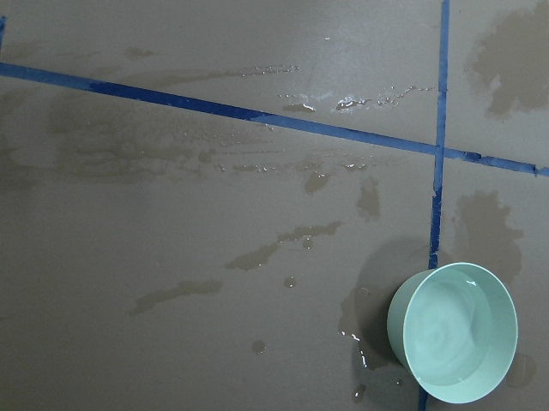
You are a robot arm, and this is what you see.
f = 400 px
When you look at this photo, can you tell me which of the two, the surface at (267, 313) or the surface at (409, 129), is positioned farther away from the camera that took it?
surface at (409, 129)
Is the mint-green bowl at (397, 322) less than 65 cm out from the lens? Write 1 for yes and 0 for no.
1
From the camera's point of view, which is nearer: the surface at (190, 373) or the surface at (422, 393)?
surface at (190, 373)
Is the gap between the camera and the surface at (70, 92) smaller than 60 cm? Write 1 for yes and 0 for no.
1
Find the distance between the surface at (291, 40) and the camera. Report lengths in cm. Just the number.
36.3
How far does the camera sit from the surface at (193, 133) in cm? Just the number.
33.3
